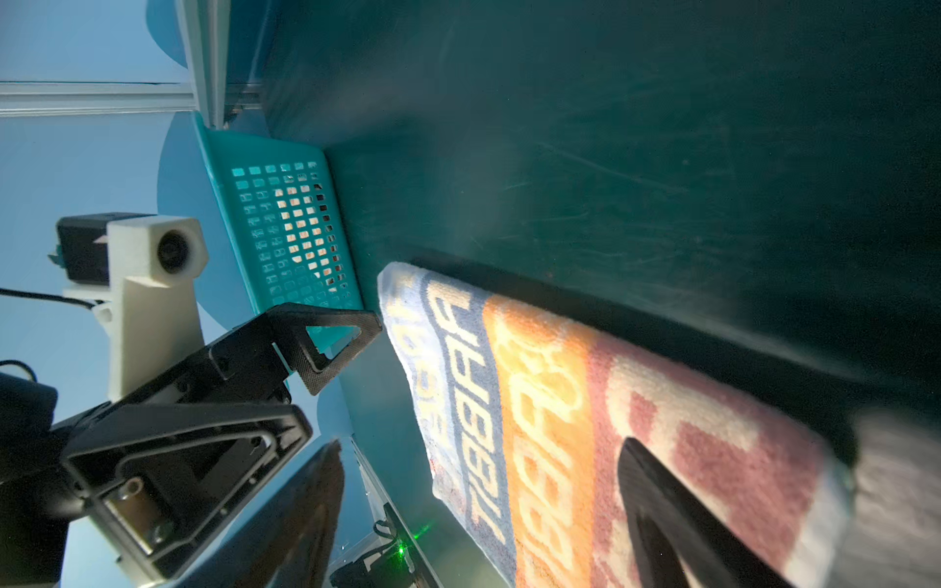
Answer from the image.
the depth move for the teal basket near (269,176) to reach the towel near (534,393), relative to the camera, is closer
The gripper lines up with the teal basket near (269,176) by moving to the left.
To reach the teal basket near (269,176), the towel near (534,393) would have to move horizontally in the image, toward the left.
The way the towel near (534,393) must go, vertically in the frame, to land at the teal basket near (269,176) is up.
